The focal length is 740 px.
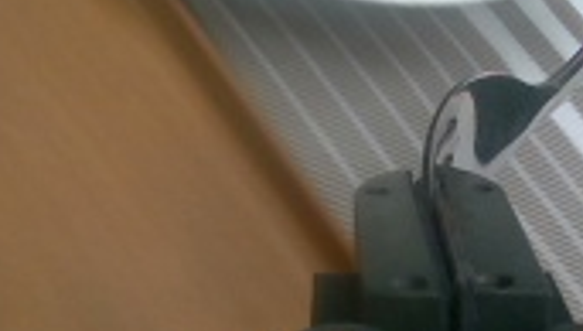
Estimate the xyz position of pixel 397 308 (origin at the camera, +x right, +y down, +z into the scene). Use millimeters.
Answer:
(12, 16, 81)

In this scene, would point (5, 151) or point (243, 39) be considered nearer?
point (5, 151)

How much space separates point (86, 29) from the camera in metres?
0.207

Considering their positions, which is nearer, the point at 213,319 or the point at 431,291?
the point at 431,291

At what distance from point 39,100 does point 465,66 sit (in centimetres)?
12.8

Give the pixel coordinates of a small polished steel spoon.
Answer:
(564, 73)

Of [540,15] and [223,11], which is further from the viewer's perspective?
[540,15]

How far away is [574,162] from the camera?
23.2cm

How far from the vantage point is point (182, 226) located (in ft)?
0.617

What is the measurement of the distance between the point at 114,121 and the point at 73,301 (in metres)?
0.049

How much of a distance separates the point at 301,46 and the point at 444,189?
115mm

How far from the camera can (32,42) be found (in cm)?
20.2

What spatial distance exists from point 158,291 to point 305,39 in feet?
0.295

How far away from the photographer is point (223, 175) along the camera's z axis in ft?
0.644

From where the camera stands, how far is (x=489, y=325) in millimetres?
79

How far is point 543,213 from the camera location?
0.221 metres

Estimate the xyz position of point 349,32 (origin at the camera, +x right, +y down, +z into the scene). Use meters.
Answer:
(0.019, -0.041, 0.231)

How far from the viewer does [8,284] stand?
173mm
